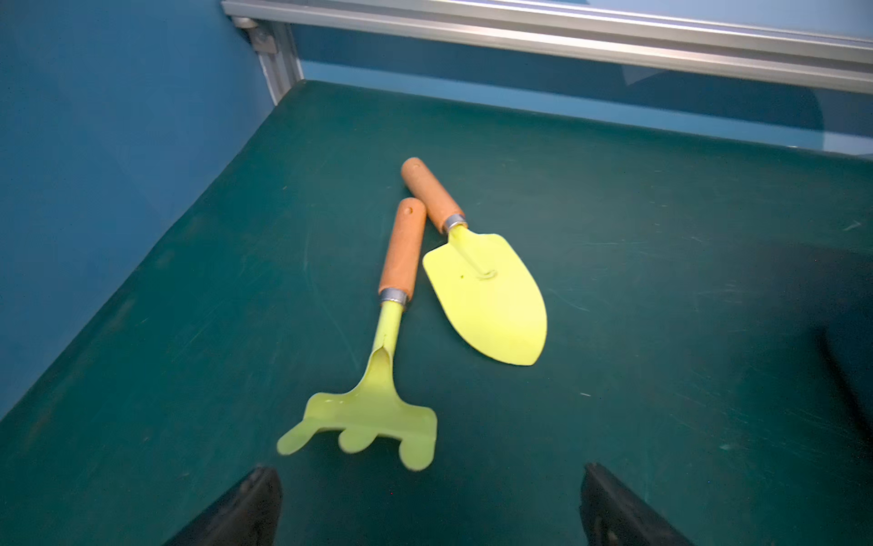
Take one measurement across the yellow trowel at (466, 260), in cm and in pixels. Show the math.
Physical size ≈ 17.6 cm
Edges: (403, 164), (533, 363)
Apparent size = √((533 - 403)² + (363 - 164)²) = 238 px
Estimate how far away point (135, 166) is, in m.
0.235
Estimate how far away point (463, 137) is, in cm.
31.6
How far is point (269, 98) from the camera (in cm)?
36.6
